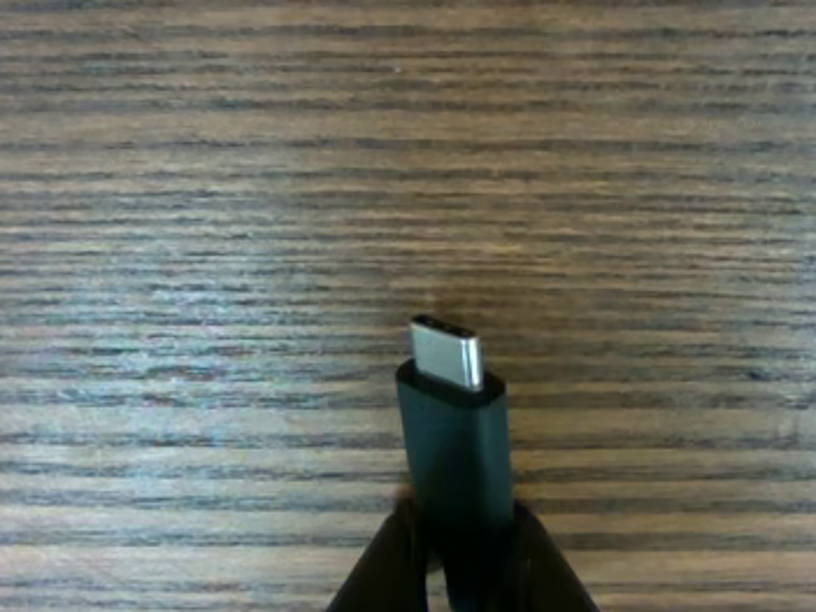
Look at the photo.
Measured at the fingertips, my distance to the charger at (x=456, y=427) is 2.2 centimetres.
